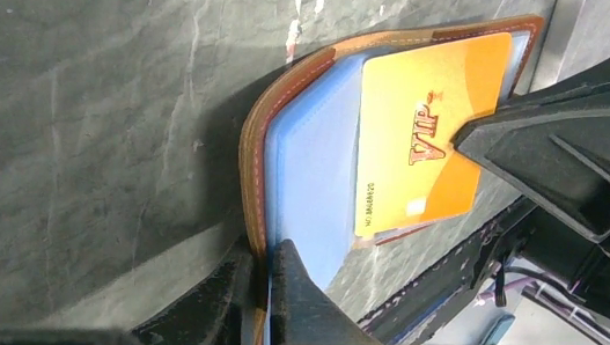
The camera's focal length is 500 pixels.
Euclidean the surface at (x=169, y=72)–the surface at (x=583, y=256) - 450 millimeters
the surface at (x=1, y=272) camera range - 108 millimeters
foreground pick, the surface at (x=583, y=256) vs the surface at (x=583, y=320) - The surface at (x=583, y=256)
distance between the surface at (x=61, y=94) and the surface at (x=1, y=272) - 44 millimeters
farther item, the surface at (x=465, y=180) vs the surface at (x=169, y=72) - The surface at (x=465, y=180)
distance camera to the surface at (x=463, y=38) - 175 millimeters
